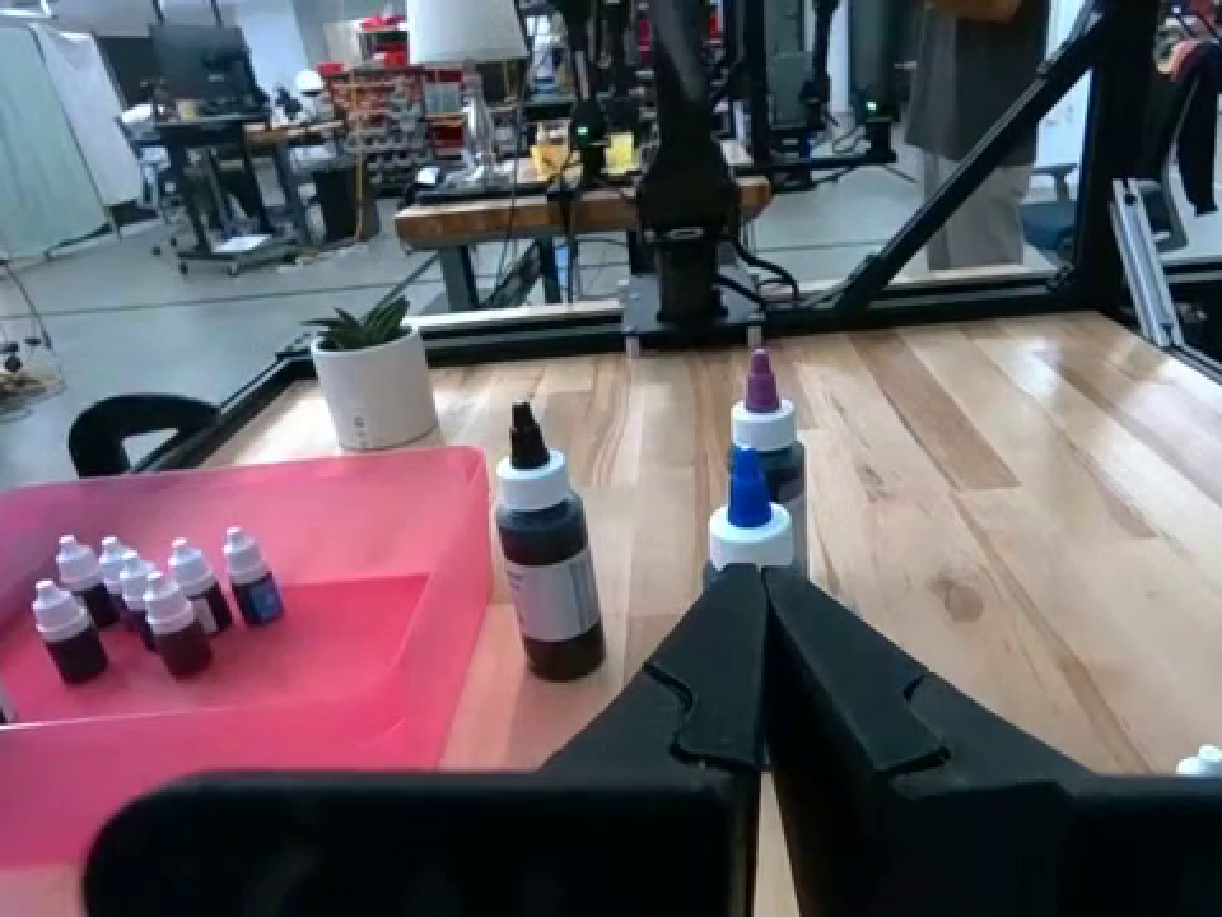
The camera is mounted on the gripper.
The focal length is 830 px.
Q: Report the longest visible dimension of the small bottle at <540, 518>. Give it in cm. Leave out the unit.
A: 12.2
Q: the small bottle at <540, 518> how wide
Give it in cm. Leave out the unit.
A: 3.4
Q: What's the depth of the green plant in this frame in cm? Leave out the unit.
A: 58.8
